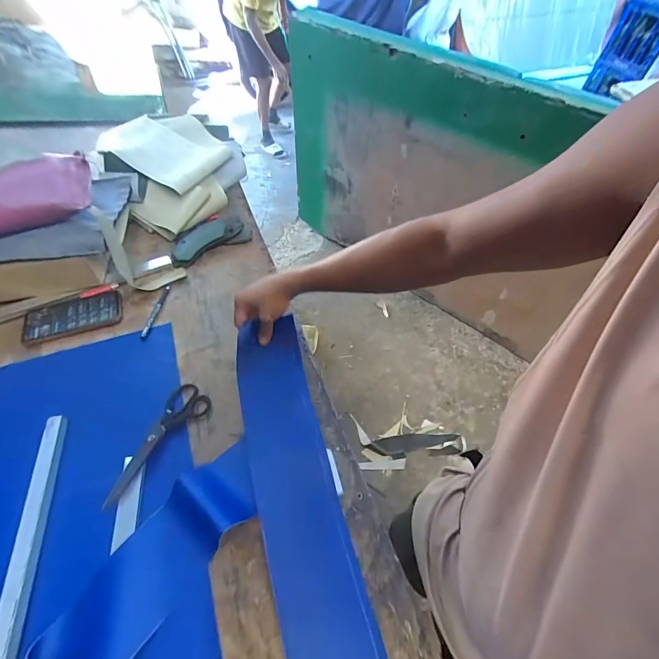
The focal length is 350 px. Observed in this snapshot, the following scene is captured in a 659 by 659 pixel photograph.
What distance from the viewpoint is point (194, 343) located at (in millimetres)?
651

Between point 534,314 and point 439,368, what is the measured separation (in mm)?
482

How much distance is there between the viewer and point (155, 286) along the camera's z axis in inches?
28.67

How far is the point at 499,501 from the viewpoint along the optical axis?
11.42 inches

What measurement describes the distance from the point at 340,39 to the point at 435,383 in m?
1.470

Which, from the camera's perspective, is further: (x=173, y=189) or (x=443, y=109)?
(x=443, y=109)

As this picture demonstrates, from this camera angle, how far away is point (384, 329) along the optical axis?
5.730ft

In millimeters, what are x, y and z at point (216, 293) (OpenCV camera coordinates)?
(-237, -75, 731)

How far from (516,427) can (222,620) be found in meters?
0.417

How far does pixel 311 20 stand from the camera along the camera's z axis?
138.9 centimetres

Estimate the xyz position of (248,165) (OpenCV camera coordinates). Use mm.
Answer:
(-599, -1219, 2595)

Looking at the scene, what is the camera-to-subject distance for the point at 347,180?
5.700 feet

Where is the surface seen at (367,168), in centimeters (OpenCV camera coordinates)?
(17.8, -75.7, 164.1)

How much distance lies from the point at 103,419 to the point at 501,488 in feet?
1.979

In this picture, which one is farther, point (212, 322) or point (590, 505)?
point (212, 322)

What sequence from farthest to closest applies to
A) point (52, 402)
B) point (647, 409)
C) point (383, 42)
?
point (383, 42)
point (52, 402)
point (647, 409)

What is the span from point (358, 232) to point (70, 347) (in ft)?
5.304

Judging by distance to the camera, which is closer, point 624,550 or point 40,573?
point 624,550

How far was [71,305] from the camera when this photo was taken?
68.7 centimetres

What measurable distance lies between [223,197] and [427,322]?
1217 mm

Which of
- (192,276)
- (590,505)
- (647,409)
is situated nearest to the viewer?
(647,409)

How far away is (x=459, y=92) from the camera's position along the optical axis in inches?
45.55

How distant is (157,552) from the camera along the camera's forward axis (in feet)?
1.522
